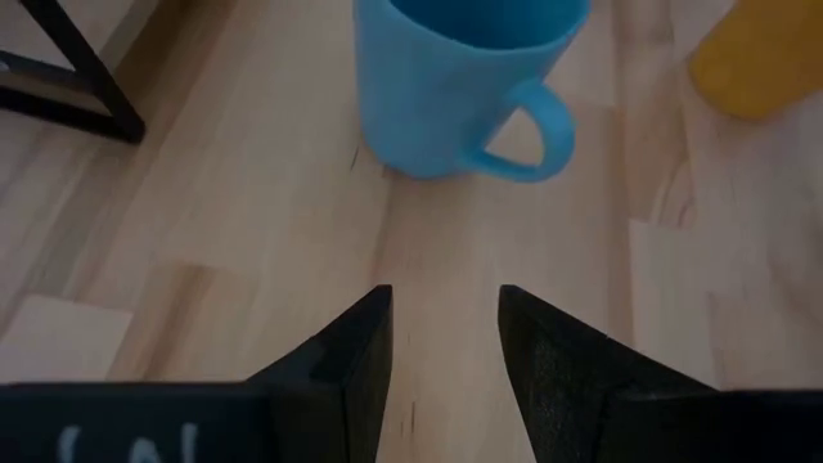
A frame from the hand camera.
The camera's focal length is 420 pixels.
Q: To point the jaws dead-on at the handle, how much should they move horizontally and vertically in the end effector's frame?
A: 32 mm to the right; 51 mm up
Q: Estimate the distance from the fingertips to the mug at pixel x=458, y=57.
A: ~80 mm
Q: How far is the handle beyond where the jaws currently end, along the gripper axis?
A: ~58 mm
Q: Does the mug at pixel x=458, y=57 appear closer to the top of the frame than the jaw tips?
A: yes
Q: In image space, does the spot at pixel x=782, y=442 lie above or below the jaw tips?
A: below
